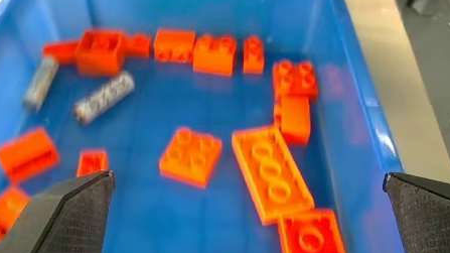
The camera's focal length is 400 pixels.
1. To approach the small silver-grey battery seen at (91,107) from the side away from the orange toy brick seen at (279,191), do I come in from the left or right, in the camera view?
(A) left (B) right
(A)
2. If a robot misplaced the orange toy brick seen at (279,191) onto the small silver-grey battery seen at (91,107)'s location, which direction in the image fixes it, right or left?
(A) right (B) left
(A)
